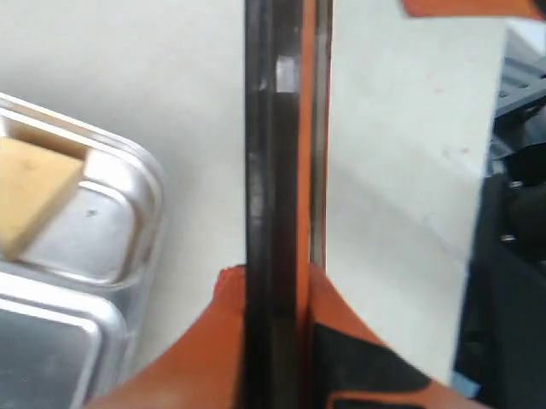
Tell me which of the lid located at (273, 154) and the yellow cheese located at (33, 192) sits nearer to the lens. the lid
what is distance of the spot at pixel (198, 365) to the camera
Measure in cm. 7.0 centimeters
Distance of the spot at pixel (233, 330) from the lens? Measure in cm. 8.1 centimeters
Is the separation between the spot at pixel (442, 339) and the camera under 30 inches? yes
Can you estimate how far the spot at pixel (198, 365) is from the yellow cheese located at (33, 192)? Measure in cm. 21.7 centimeters
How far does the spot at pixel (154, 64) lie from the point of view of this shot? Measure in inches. 13.5 inches
